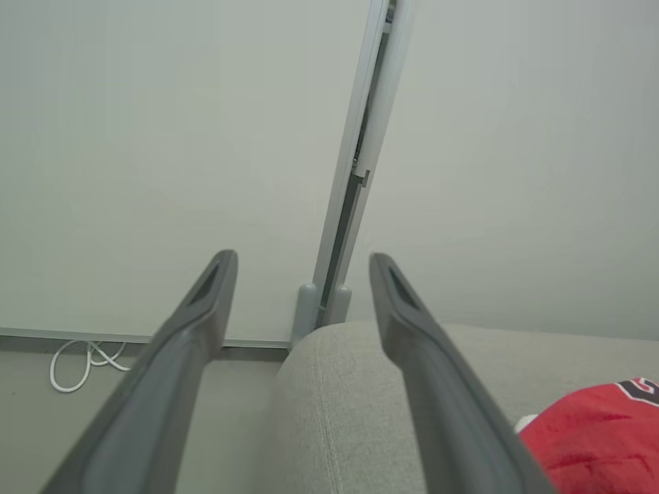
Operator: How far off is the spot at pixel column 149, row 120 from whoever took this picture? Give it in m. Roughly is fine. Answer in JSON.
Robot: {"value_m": 0.54}
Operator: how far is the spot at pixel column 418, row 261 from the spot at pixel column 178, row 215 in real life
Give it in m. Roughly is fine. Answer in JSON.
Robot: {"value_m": 0.52}
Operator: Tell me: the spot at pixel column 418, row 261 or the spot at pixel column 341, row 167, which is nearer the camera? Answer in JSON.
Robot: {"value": "spot at pixel column 341, row 167"}
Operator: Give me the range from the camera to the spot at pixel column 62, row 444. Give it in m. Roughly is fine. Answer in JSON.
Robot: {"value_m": 0.53}
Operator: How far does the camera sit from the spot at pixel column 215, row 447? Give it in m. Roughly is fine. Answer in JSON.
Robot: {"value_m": 0.60}
